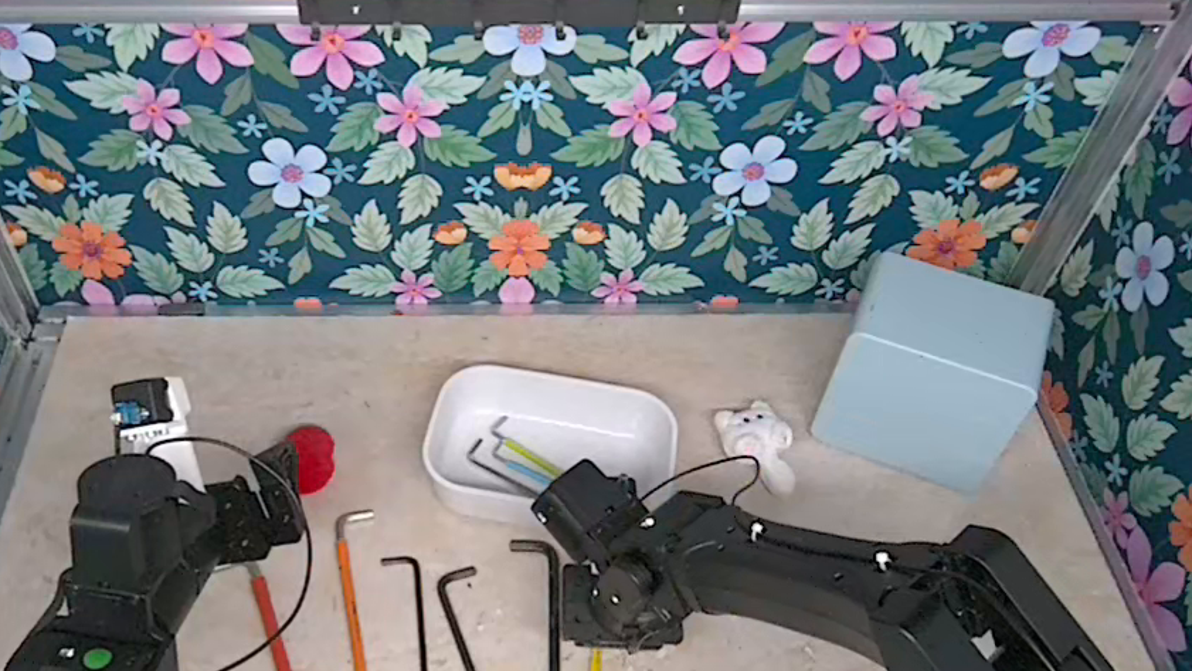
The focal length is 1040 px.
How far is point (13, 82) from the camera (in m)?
1.029
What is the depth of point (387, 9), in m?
0.938
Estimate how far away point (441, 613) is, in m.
0.981
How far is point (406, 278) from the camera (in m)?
1.232
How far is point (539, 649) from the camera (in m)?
0.956
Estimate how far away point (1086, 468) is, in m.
1.138
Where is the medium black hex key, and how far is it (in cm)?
(469, 660), 95.1 cm
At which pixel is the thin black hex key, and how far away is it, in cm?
(384, 559), 101.6 cm
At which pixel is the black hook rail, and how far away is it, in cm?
(476, 10), 94.5 cm
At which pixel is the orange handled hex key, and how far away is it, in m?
(357, 514), 1.046 m
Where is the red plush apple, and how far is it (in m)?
(311, 444), 1.092 m
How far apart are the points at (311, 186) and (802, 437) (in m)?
0.595
